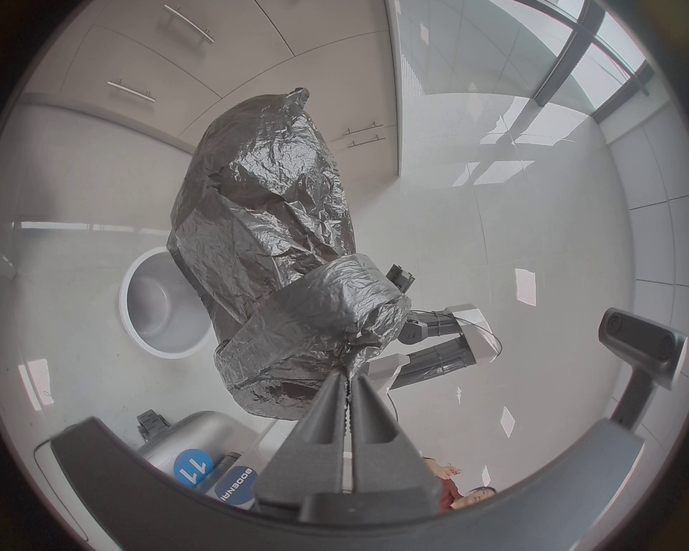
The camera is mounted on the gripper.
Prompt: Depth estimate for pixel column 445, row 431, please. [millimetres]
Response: Its depth is about 935 millimetres.

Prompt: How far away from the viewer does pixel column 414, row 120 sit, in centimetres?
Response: Roughly 85.9 centimetres.

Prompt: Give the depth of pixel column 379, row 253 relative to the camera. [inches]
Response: Depth: 39.1 inches.

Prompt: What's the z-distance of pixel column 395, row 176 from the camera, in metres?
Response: Looks like 0.936 metres.

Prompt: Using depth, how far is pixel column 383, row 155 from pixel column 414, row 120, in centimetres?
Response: Straight line: 44.8 centimetres.

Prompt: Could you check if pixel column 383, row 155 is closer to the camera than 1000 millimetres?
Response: yes

